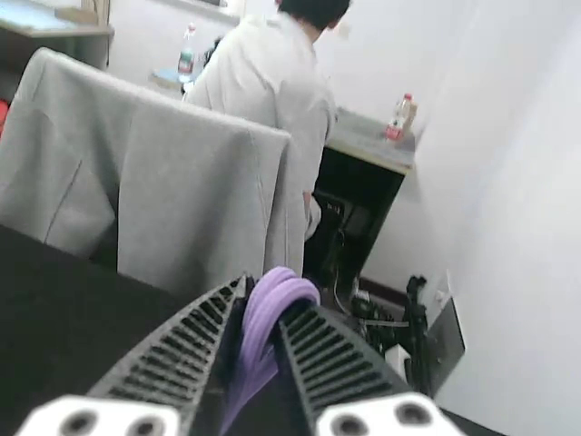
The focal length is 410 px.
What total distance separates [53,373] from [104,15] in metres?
2.417

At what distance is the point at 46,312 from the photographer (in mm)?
538

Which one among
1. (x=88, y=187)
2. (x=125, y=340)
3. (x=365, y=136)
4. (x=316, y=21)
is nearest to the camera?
(x=125, y=340)

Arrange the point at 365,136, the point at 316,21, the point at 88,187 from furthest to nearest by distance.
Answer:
the point at 365,136, the point at 316,21, the point at 88,187

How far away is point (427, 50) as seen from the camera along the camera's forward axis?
76.38 inches

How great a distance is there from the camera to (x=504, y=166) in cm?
150.6

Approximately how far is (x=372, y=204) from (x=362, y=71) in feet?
2.174

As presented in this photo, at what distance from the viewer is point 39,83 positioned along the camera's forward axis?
0.712 meters

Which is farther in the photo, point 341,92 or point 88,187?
point 341,92

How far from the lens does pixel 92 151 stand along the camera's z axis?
76.6 cm

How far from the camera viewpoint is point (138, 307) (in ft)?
1.929

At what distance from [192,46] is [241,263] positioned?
1.891 metres

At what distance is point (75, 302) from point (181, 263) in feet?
0.917

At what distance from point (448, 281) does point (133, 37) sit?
7.019ft

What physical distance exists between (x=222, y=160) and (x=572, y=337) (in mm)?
752

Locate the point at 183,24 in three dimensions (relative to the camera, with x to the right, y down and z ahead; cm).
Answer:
(-56.0, -104.9, 229.4)

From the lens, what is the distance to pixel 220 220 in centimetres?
81.3

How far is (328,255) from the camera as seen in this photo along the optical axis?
2.059 m

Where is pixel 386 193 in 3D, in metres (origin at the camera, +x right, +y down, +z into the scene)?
(0.489, -0.097, 1.983)

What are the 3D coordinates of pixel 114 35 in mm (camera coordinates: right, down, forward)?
(-992, -1040, 2414)

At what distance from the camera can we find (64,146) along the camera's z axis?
0.759m

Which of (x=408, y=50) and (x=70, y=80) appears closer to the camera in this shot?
(x=70, y=80)

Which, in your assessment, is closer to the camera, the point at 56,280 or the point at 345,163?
the point at 56,280
